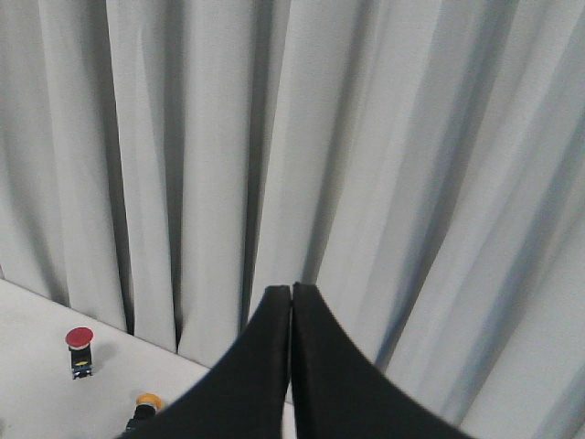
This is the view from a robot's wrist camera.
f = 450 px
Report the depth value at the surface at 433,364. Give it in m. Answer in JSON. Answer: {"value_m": 0.583}
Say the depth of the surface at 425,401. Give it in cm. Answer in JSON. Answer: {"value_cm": 62.5}
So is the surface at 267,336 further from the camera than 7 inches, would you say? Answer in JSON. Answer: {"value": false}
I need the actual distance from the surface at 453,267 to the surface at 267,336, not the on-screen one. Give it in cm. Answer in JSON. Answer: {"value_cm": 45.0}
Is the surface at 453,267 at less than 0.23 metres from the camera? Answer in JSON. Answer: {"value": false}
